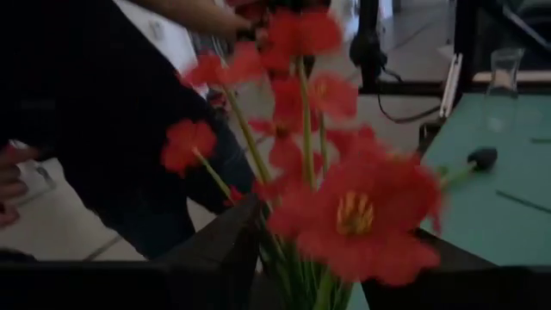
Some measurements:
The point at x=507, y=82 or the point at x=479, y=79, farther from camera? The point at x=479, y=79 is further away.
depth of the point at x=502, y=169 The depth is 17.6 in.
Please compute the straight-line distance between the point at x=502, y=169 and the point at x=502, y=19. Approximately 14.0 in.
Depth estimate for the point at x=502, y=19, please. Around 23.1 in.
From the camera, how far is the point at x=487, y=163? I'd estimate 17.8 in.
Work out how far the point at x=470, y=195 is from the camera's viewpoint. The camera is 16.4 in from the point at x=470, y=195.
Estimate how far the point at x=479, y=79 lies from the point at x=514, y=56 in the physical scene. They're about 8.9 in apart.
